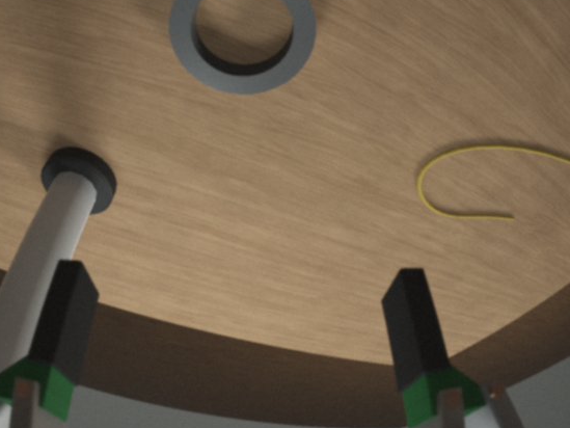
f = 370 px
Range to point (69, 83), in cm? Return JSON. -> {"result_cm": 29.0}
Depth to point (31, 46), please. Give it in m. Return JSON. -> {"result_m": 0.256}
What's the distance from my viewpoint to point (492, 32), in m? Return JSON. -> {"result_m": 0.264}
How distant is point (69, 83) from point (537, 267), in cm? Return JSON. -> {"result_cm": 70.7}
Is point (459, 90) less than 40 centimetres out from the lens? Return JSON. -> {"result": true}
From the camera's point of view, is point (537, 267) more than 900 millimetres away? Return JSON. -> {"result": false}
